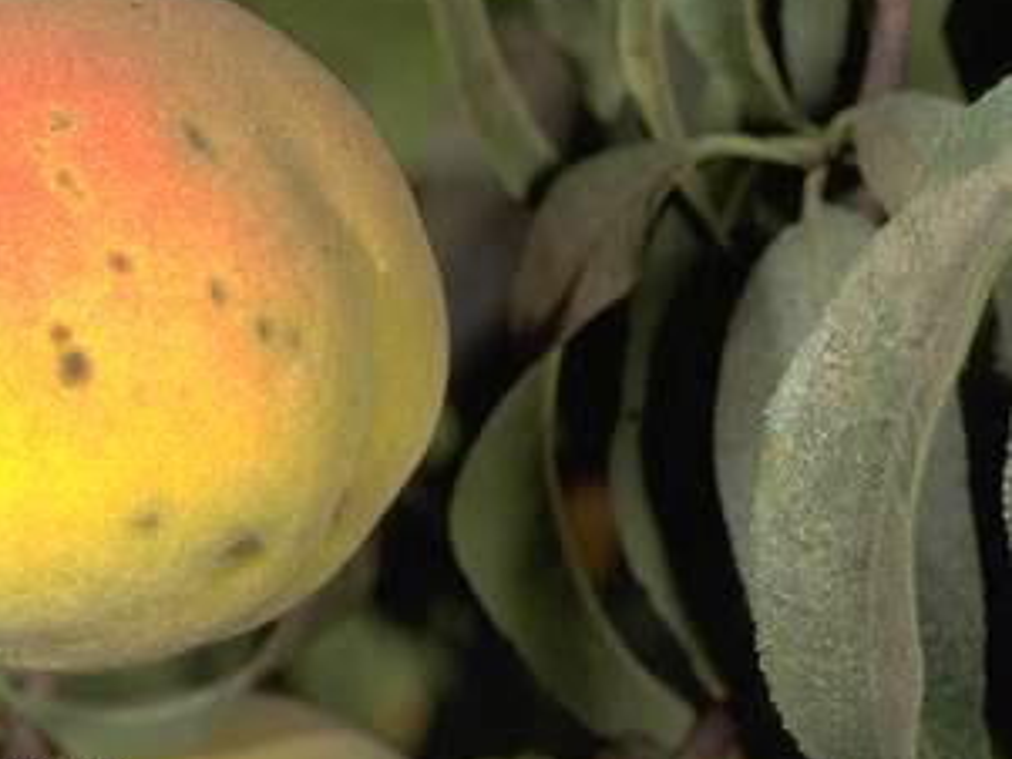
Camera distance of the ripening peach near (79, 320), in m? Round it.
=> Approximately 0.43m.
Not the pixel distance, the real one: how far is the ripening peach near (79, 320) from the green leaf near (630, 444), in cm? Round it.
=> Approximately 13cm.
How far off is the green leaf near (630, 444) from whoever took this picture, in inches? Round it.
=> Approximately 21in.
